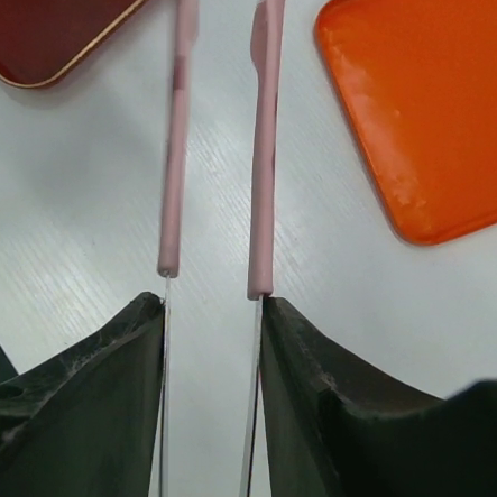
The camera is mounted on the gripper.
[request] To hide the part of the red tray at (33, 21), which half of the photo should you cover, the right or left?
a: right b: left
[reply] b
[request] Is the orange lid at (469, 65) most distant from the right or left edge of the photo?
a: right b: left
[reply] b
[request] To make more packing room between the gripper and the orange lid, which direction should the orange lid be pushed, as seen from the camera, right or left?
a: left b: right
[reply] b
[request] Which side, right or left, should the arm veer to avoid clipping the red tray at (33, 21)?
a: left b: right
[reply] b
